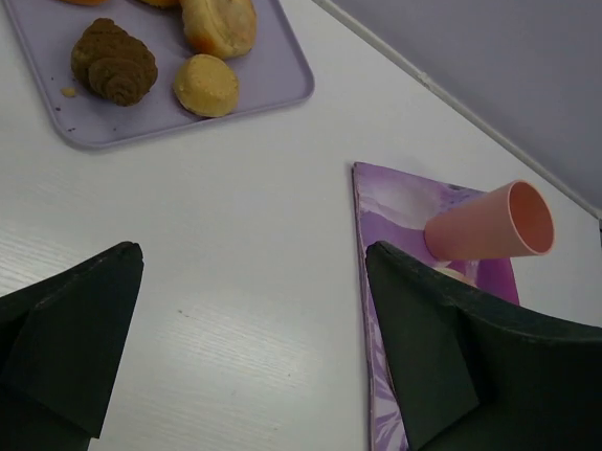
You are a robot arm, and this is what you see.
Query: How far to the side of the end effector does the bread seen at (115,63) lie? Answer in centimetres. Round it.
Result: 12 centimetres left.
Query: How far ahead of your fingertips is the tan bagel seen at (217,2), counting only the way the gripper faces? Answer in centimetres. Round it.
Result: 32 centimetres.
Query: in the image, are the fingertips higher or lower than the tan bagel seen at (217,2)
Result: The fingertips are lower in the image.
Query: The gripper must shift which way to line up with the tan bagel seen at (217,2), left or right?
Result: Left.
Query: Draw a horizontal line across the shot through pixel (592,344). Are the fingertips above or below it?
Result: In the shot, the fingertips are above pixel (592,344).
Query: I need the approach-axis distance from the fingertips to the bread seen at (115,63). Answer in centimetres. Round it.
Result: 22 centimetres.
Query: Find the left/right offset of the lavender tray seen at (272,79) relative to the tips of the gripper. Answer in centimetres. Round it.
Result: 1 centimetre right.
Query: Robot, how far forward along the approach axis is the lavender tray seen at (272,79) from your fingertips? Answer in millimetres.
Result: 341 millimetres.
